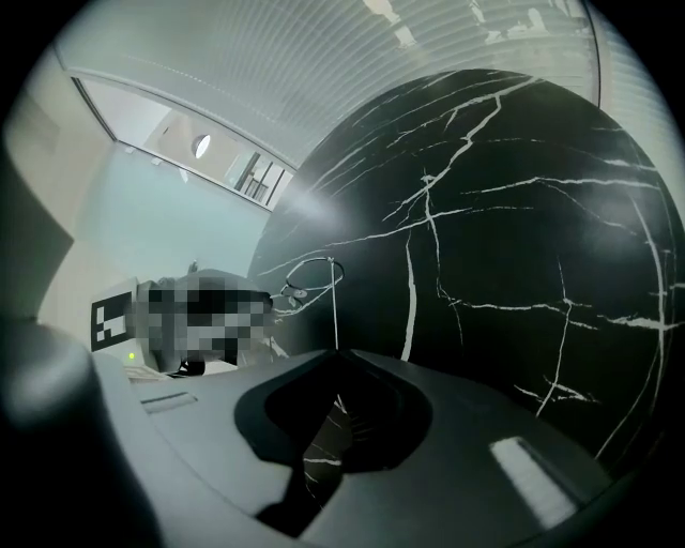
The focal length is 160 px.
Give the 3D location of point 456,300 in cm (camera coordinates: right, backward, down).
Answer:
(7.3, -8.8, 1.9)

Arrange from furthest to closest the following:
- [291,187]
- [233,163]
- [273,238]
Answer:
1. [233,163]
2. [291,187]
3. [273,238]

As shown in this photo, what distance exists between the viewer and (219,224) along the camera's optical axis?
1302 millimetres

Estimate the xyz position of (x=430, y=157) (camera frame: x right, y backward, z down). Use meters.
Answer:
(0.090, -0.131, -0.114)

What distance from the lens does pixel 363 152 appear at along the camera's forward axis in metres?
0.225

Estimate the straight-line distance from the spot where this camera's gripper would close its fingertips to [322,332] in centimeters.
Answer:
6.4

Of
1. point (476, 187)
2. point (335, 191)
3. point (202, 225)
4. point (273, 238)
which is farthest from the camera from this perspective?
point (202, 225)

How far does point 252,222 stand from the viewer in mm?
1523

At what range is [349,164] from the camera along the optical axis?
24.4cm

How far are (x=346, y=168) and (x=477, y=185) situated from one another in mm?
211

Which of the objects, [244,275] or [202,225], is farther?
[244,275]

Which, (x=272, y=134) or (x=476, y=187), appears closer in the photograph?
(x=476, y=187)

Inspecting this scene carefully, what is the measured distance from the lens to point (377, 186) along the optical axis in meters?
0.175

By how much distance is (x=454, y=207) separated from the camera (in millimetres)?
104

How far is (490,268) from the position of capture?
3.06 inches

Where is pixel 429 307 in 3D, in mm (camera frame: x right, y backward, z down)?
(60, -100, 25)

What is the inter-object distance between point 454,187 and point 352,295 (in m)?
0.131

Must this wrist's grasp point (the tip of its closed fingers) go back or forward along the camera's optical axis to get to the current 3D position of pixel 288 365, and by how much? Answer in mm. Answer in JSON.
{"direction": "back", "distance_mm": 27}

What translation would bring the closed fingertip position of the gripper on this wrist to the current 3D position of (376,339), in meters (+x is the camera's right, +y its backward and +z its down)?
(0.035, -0.014, 0.002)

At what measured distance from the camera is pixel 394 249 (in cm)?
13.5

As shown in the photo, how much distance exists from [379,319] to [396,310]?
0.65 inches

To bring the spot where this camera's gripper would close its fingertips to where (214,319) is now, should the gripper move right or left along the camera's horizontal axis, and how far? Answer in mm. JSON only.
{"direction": "left", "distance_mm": 119}

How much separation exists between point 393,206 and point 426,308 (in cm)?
10.3

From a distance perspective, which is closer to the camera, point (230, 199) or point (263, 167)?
point (230, 199)

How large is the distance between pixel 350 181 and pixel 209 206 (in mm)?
1671

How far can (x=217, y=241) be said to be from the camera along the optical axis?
1.303 meters

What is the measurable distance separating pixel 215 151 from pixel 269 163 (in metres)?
0.709
